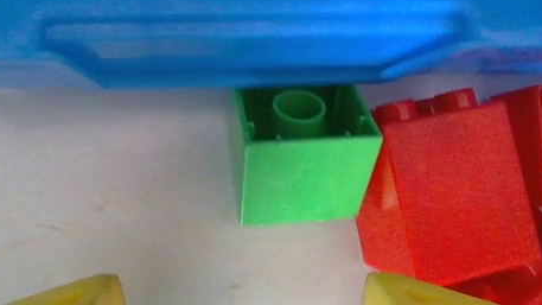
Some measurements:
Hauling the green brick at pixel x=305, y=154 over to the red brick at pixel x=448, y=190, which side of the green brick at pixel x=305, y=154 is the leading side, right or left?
Right.

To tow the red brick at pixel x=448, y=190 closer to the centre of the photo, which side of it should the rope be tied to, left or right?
Left.

